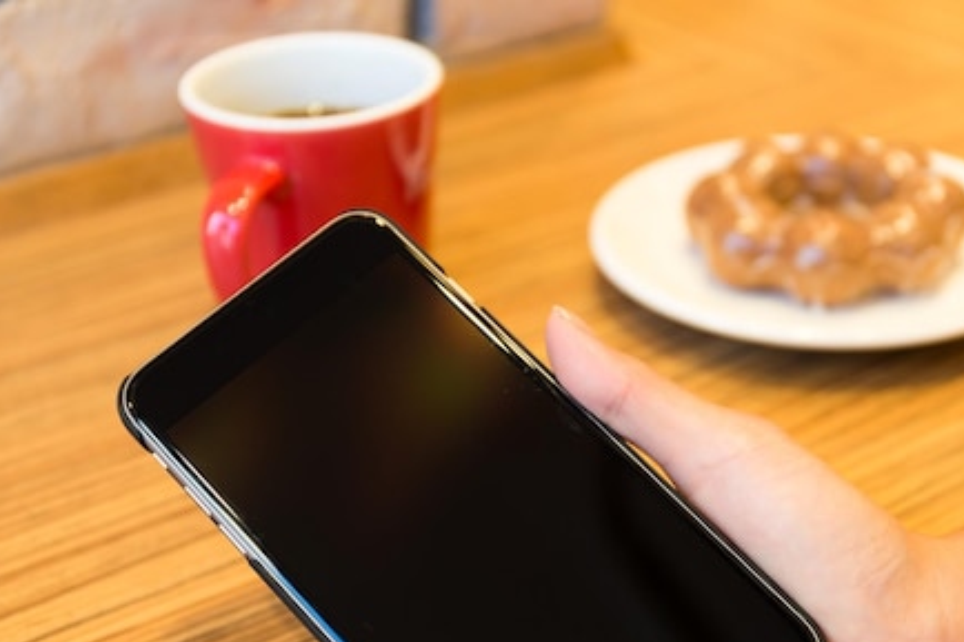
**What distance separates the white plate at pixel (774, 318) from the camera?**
0.650m.

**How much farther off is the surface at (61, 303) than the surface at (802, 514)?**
0.169m.

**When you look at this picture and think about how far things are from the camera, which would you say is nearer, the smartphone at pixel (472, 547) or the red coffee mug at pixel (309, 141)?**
The smartphone.

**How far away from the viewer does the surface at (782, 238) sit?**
0.653m.

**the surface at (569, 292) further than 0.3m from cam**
Yes.

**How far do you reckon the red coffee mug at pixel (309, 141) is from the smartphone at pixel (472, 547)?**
0.182m.

